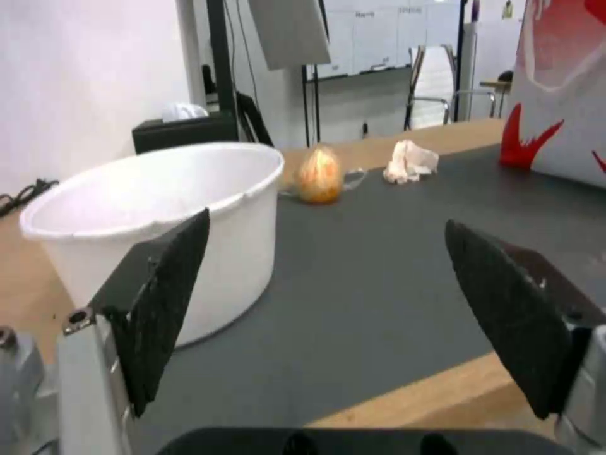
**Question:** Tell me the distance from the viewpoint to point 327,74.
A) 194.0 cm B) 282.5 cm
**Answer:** B

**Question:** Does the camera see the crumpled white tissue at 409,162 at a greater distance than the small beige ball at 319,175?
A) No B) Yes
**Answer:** B

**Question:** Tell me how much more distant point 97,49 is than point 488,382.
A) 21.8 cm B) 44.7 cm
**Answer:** B

